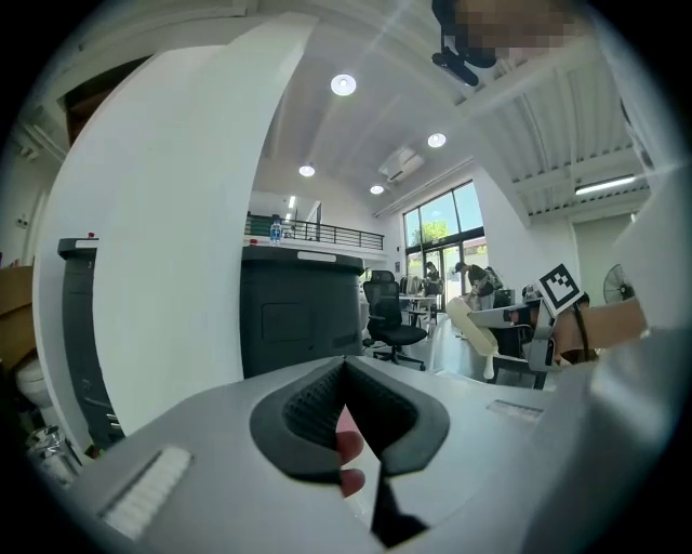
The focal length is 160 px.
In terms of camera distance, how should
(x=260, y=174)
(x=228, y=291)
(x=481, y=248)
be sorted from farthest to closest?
(x=260, y=174) → (x=481, y=248) → (x=228, y=291)

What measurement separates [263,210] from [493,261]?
7.74m

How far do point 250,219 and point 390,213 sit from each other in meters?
5.74

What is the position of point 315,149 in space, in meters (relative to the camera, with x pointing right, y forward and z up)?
(-1.063, 4.771, 4.392)

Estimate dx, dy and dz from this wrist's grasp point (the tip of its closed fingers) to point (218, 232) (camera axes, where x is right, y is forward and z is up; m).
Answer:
(-0.241, 0.141, 0.135)

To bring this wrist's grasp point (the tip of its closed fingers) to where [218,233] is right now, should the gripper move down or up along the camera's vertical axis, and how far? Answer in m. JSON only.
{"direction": "up", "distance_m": 0.133}

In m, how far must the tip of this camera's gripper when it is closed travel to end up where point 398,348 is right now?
1.83

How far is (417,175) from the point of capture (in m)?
5.15

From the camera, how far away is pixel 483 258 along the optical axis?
407.8 cm

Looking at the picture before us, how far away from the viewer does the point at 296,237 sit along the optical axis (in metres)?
5.91

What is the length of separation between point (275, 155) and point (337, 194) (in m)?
2.85

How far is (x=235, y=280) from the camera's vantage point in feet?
1.14

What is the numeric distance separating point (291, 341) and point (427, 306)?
3.04 metres

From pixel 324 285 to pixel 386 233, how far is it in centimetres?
726.9

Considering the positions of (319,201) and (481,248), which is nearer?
(481,248)

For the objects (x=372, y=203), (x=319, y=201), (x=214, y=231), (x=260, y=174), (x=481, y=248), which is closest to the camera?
(x=214, y=231)

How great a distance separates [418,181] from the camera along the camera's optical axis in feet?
16.84

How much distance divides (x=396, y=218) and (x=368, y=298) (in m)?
6.04

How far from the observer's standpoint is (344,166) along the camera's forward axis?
541.7 centimetres

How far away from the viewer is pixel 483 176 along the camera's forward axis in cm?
352.5

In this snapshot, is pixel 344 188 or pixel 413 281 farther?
pixel 344 188

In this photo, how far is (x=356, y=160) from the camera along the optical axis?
203.52 inches

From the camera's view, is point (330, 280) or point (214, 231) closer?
point (214, 231)

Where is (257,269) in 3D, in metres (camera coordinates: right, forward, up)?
(-0.262, 0.451, 0.019)

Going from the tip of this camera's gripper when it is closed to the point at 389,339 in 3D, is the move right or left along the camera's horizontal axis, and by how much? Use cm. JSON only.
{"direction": "right", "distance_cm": 41.4}

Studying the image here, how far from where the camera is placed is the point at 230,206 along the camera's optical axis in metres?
0.29

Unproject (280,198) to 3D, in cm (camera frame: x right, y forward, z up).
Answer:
(-246.6, 558.4, 295.0)
